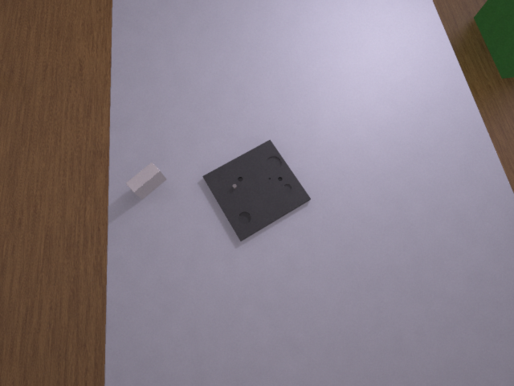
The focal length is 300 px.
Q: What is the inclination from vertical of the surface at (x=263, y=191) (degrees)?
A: 90°.
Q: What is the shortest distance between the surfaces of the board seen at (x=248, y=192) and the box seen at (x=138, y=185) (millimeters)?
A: 80 millimeters.
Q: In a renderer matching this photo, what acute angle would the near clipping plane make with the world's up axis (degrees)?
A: 72°.
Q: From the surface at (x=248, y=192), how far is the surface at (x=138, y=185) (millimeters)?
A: 223 millimeters.
